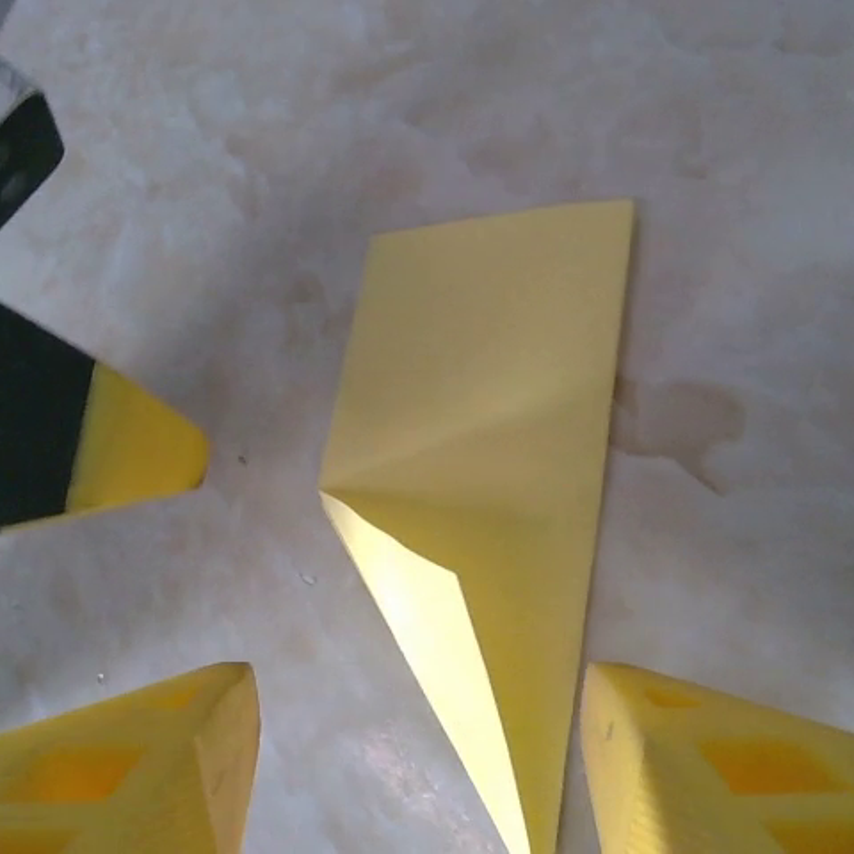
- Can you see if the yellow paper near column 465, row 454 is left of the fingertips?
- no
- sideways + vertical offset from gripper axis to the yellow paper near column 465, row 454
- 0.6 inches right / 1.2 inches down
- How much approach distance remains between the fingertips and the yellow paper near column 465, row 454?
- about 5.1 inches
